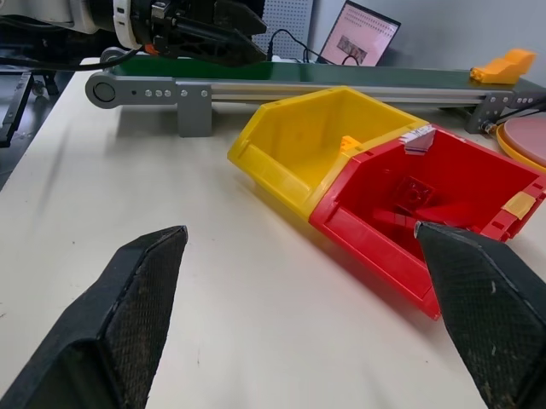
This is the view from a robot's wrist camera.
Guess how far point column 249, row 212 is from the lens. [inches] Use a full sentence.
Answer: The camera sees point column 249, row 212 at a depth of 13.0 inches.
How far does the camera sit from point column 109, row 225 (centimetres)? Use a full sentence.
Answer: Along the camera's viewing axis, point column 109, row 225 is 29.9 centimetres out.
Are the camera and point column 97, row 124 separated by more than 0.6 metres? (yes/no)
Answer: No
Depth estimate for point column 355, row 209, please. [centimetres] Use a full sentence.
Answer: Relative to the camera, point column 355, row 209 sits at a depth of 29.4 centimetres.
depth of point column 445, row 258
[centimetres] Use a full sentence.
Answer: The depth of point column 445, row 258 is 8.8 centimetres.
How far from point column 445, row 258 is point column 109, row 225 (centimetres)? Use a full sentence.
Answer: The distance of point column 109, row 225 from point column 445, row 258 is about 28.3 centimetres.
